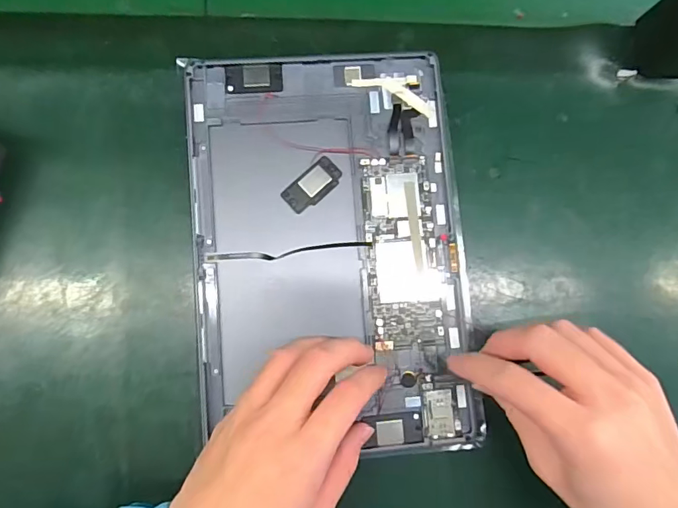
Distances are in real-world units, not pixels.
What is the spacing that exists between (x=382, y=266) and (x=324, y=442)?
0.383 feet

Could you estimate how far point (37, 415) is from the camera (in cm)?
30.3

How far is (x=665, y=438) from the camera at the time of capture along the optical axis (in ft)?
0.746

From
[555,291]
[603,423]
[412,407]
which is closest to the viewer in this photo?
[603,423]

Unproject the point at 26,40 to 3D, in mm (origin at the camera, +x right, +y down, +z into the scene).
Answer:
(-213, -146, 321)

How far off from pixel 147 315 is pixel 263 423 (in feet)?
0.413

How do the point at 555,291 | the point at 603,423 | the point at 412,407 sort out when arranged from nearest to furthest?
the point at 603,423
the point at 412,407
the point at 555,291

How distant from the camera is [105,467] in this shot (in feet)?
0.981

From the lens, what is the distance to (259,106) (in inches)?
12.27

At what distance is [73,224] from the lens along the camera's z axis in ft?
1.046

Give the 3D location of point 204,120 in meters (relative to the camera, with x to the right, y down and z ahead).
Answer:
(-0.087, -0.087, 0.306)

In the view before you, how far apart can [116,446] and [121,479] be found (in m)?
0.020

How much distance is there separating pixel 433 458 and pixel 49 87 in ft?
1.190

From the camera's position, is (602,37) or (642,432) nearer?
(642,432)

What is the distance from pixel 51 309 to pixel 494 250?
0.303m

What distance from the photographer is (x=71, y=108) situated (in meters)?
0.322

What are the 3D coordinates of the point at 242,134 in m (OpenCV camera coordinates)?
(-0.063, -0.078, 0.309)

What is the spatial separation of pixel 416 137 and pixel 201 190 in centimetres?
14.4

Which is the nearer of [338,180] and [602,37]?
[338,180]

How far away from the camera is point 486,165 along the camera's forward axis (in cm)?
34.0

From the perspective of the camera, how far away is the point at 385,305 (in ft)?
0.989

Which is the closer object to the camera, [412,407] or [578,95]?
[412,407]

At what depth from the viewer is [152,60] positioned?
13.06 inches
